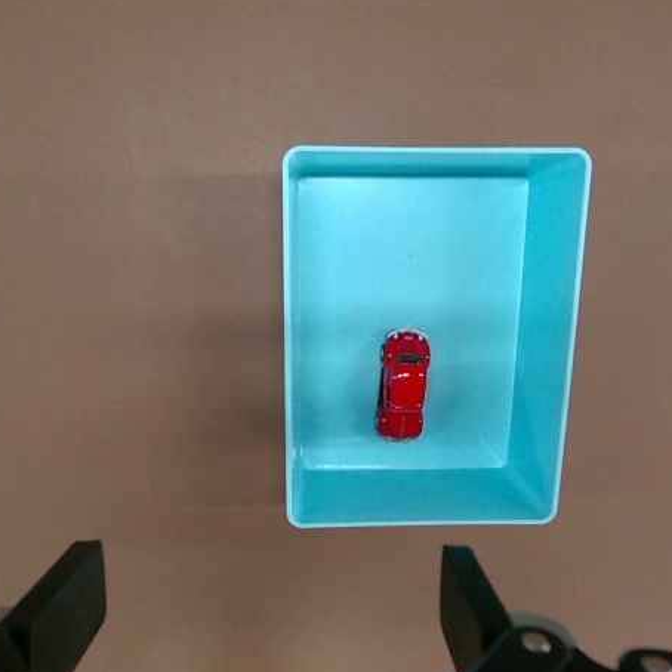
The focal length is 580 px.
Operator: Does the blue box at <452, 244> measure wider than 7.2 in across? True or false?
Robot: true
Operator: How wide is the toy at <406, 350>, so I know how far to open the claw?
Robot: 1.6 in
Operator: From end to end, how long is the toy at <406, 350>?
Robot: 4.2 in
